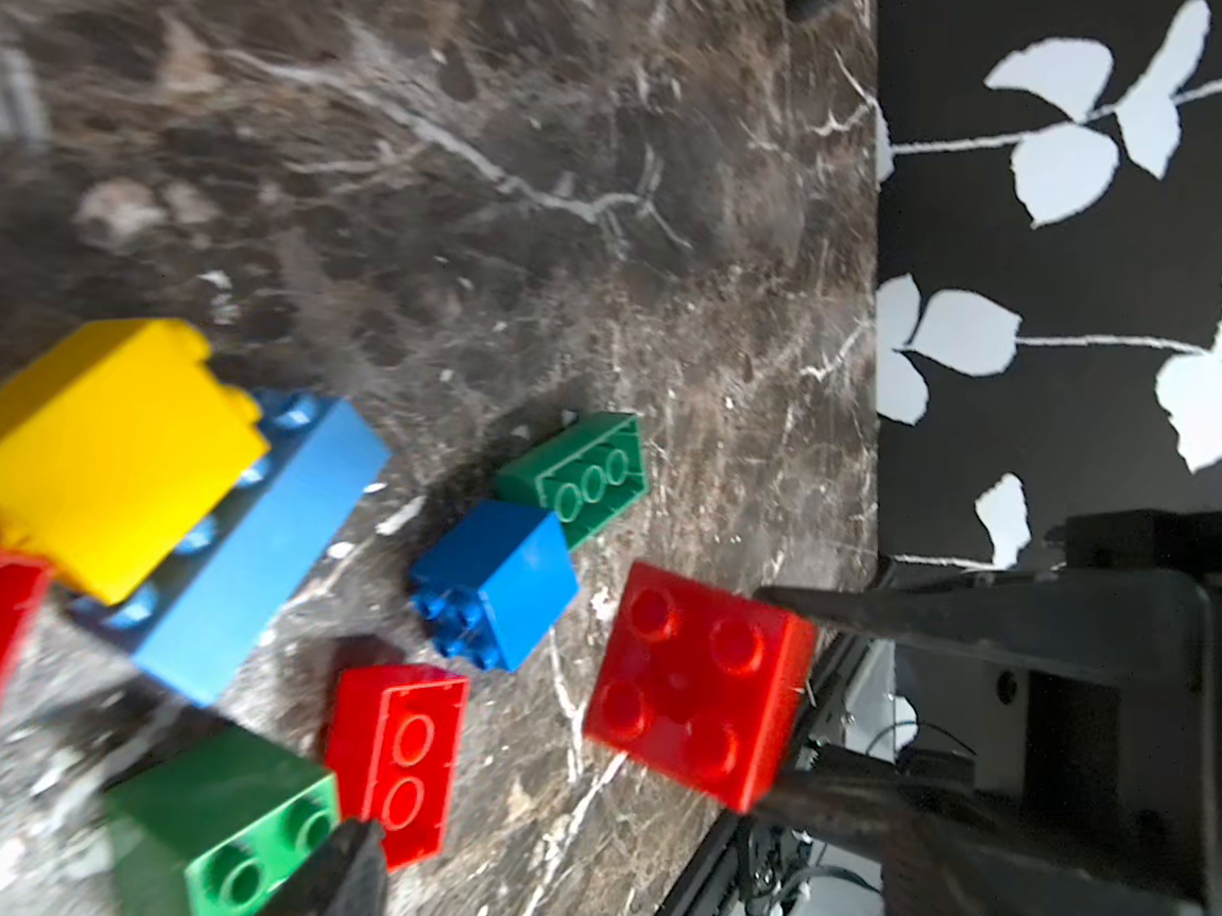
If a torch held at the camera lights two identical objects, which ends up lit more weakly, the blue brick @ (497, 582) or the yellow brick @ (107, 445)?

The blue brick.

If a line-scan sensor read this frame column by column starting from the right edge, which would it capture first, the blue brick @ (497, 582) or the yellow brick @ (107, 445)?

The blue brick.

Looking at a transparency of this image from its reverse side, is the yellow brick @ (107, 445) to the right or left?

Right.

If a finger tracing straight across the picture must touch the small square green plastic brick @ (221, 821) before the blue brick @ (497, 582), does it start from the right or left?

Left.

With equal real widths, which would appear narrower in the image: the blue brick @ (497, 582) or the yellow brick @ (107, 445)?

The blue brick.

